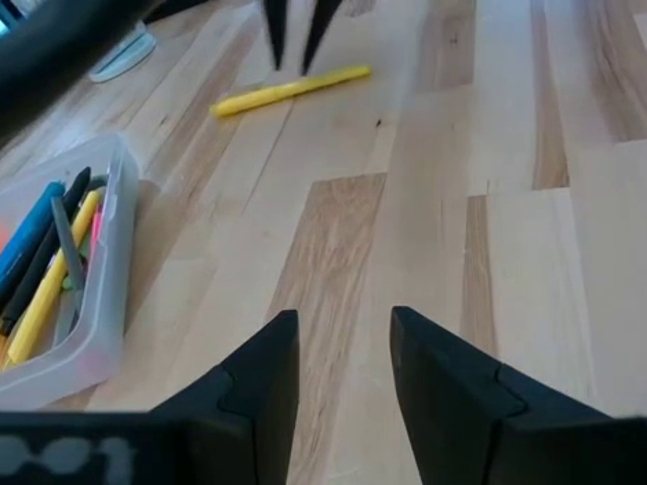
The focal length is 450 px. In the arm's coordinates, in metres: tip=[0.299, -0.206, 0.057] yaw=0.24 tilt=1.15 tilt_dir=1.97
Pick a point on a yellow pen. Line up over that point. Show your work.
Yellow pen: pixel (289, 91)
Going straight down, the gripper lands at: (403, 438)
Gap right in the picture ≈ -0.050 m
Gap up in the picture ≈ 0.277 m
Picture right, in the arm's axes = (cos(yaw), sin(yaw)) = (cos(0.24), sin(0.24)) = (0.971, 0.238)
Picture up, in the arm's axes = (-sin(yaw), cos(yaw)) = (-0.238, 0.971)
Move = gap right × picture right + gap up × picture up = -0.050 × (0.971, 0.238) + 0.277 × (-0.238, 0.971) = (-0.114, 0.257) m
Goal = tip + move = (0.299, -0.206) + (-0.114, 0.257) = (0.185, 0.051) m
Length of the move = √((-0.114)² + 0.257²) = 0.281 m
Lined up before the move (within 0.02 m)? 0.281 ≥ 0.02, so no
